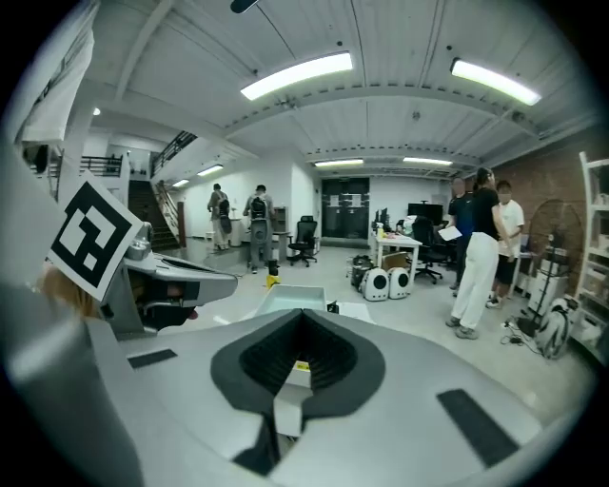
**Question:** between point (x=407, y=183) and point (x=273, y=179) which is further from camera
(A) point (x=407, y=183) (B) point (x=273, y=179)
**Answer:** A

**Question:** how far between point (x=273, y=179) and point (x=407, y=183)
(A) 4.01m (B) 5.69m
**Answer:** A

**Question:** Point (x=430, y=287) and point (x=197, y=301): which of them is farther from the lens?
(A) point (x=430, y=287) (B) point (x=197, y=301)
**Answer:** A

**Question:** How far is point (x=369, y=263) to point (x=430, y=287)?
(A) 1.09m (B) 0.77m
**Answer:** A

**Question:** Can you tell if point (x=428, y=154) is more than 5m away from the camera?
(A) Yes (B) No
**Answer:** B

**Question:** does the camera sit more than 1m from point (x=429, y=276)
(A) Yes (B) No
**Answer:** A

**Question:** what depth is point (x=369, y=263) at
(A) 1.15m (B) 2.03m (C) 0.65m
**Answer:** B

